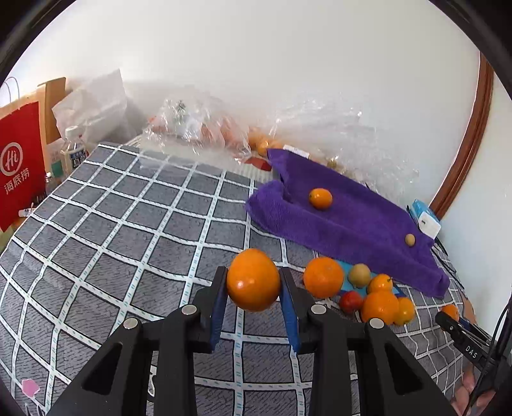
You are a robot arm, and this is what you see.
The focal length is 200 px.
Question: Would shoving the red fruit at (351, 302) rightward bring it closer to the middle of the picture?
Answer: no

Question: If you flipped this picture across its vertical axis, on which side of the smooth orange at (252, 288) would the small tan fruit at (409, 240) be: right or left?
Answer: left

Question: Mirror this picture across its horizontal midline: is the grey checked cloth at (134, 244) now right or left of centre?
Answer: left

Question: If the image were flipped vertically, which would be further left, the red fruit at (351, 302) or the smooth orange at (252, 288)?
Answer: the smooth orange

